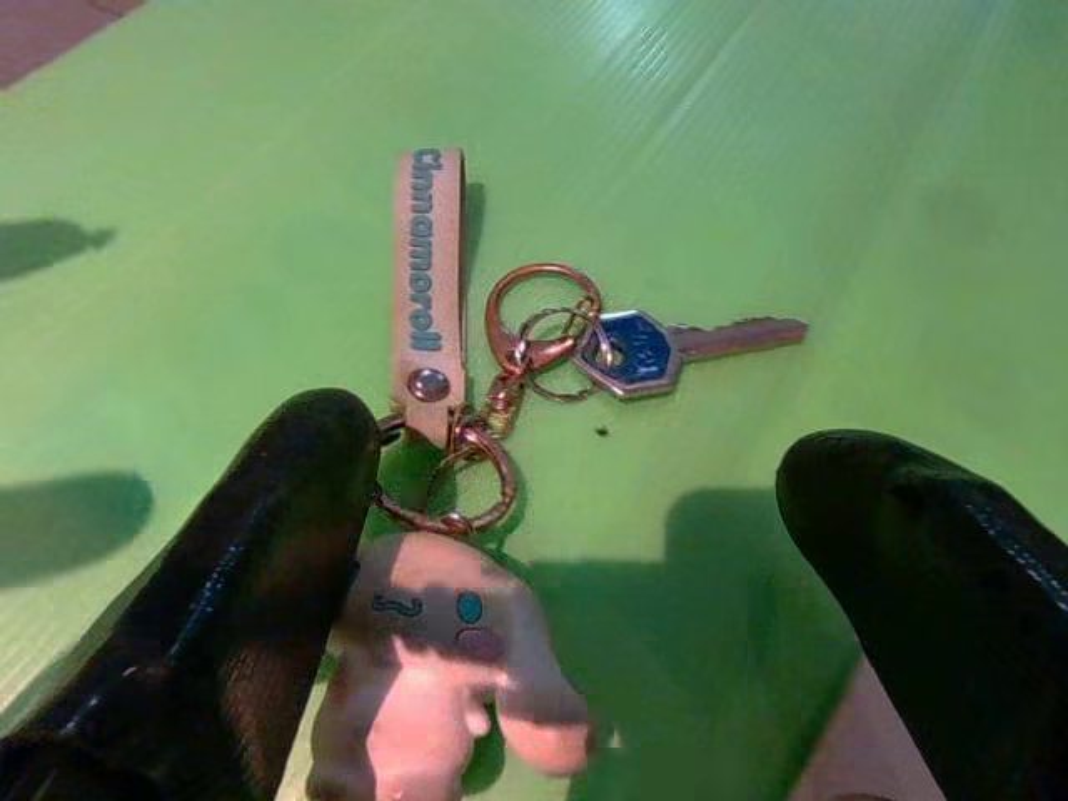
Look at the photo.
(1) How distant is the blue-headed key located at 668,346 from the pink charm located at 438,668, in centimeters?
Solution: 7.1
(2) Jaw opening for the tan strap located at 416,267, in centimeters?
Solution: 1.3
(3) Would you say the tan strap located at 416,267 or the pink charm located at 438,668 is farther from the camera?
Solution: tan strap
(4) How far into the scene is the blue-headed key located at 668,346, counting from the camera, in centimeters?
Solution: 12.8
